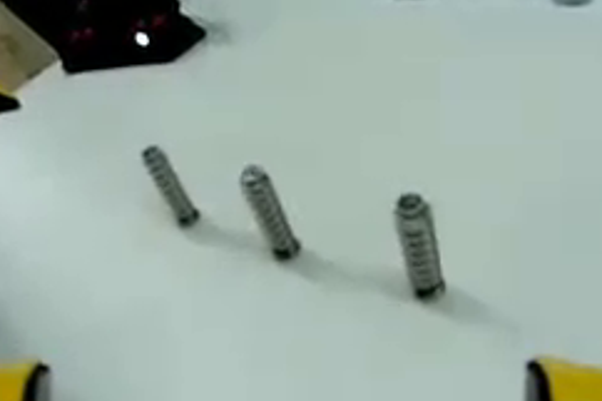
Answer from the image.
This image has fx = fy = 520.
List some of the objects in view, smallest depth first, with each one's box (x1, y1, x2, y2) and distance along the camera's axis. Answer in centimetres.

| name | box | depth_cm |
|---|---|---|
| metal spring | [393, 192, 445, 299] | 19.9 |
| metal spring | [239, 164, 301, 262] | 25.2 |
| metal spring | [142, 144, 199, 227] | 30.3 |

